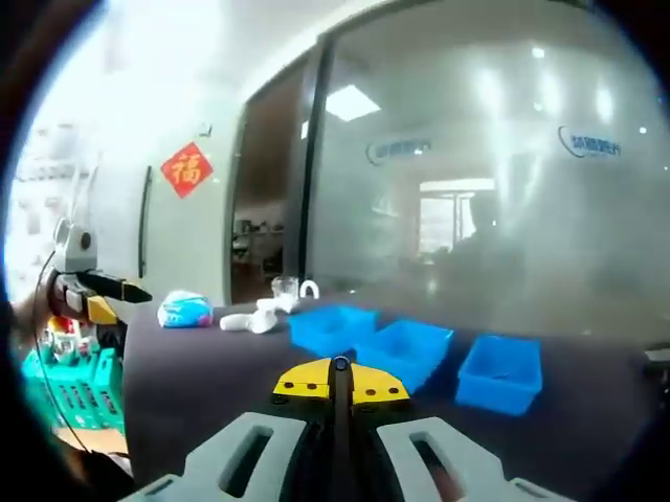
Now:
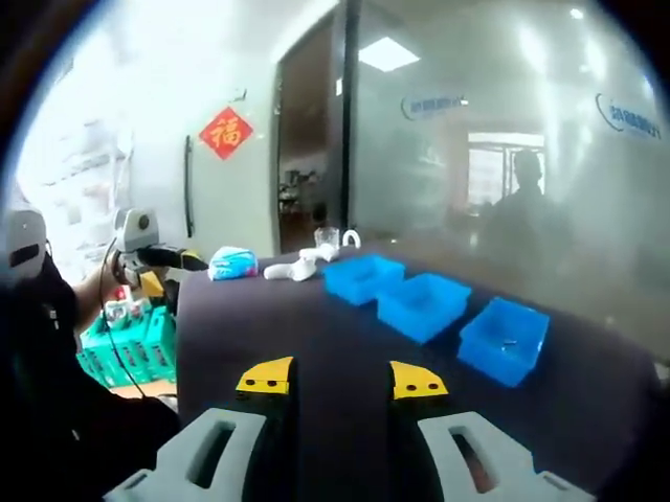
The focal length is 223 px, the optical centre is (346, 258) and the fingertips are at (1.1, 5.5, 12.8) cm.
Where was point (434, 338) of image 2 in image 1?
[425, 383]
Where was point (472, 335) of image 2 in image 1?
[468, 373]
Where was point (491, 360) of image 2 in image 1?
[492, 393]
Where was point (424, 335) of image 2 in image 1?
[417, 381]
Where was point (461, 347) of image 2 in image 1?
[459, 388]
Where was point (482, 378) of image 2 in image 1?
[487, 412]
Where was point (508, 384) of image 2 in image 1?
[513, 414]
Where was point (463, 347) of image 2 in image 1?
[461, 387]
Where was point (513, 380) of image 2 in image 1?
[518, 409]
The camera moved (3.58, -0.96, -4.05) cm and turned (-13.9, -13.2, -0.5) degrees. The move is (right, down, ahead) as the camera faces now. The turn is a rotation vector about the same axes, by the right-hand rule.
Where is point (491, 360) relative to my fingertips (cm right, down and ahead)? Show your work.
In image 1: (492, 393)
Lens distortion: too large to triangulate
Depth ~ 22.2 cm
Right of the camera ~ 18.8 cm
Down from the camera ~ 13.3 cm
Offset = (right, down, depth) - fingertips = (18.8, 13.3, 22.2) - (1.1, 5.5, 12.8) = (17.7, 7.8, 9.4) cm
Would the fingertips close on that exact spot? no
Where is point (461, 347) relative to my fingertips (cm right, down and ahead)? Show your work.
In image 1: (459, 388)
Lens distortion: too large to triangulate
Depth ~ 26.7 cm
Right of the camera ~ 16.2 cm
Down from the camera ~ 12.7 cm
Offset = (right, down, depth) - fingertips = (16.2, 12.7, 26.7) - (1.1, 5.5, 12.8) = (15.1, 7.2, 13.9) cm
Would the fingertips close on that exact spot? no
